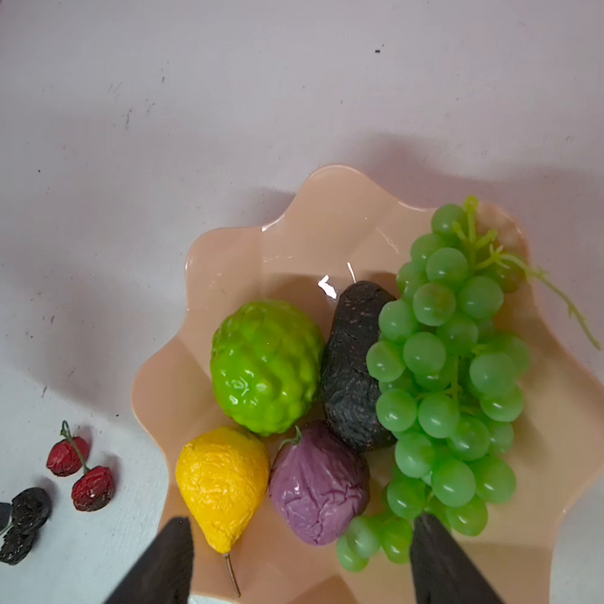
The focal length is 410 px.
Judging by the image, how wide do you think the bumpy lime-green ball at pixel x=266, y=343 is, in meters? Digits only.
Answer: 0.061
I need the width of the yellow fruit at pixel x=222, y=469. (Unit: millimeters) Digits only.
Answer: 48
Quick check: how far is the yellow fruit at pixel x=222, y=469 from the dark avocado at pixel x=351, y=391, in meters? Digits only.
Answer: 0.079
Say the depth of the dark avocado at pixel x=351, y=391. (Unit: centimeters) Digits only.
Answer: 21.4
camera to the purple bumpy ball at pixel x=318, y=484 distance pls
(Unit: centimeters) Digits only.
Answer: 21.2
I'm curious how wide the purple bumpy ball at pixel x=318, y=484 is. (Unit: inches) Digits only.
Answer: 1.9
